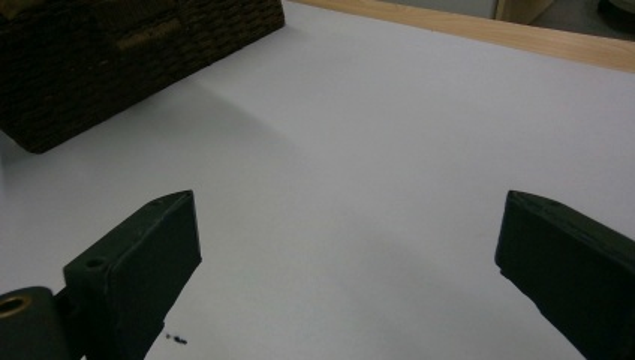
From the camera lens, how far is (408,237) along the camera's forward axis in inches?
8.35

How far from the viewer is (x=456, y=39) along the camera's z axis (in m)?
0.37

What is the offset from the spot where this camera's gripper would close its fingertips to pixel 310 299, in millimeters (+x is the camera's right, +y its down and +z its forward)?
(-13, 65, 84)

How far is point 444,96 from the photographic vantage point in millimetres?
304

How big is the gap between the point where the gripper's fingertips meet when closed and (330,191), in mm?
139

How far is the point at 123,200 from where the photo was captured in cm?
28.7

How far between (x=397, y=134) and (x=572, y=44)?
24.5cm

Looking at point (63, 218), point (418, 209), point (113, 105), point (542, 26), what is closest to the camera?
point (418, 209)

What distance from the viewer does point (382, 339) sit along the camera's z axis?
17.3 cm

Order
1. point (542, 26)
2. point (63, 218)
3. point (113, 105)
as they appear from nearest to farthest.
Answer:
point (63, 218), point (113, 105), point (542, 26)

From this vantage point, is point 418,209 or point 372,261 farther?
point 418,209

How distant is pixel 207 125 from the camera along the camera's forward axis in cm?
34.4

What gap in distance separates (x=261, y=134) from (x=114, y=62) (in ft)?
0.68

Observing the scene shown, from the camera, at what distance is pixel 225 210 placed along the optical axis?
25.7 cm

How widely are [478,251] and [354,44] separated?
0.30 meters

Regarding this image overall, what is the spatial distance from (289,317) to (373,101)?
0.709 ft

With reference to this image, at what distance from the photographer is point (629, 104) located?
25.5 cm

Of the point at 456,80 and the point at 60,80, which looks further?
the point at 60,80

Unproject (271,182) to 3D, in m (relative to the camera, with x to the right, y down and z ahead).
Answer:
(-0.037, 0.002, 0.269)

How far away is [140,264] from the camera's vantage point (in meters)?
0.07

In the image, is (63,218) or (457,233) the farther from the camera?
(63,218)

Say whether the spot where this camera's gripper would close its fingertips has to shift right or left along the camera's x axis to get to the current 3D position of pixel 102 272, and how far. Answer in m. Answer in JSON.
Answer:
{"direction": "left", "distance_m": 0.048}

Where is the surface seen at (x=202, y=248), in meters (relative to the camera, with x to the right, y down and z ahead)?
(-0.082, 0.049, 0.234)

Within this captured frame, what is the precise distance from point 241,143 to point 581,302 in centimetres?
28.1

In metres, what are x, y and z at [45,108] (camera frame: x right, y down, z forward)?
(-0.293, -0.077, 0.349)

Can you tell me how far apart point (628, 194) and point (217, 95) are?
0.38 meters

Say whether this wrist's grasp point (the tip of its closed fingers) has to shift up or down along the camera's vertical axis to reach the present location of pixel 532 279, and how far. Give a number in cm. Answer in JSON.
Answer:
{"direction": "down", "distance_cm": 1.9}
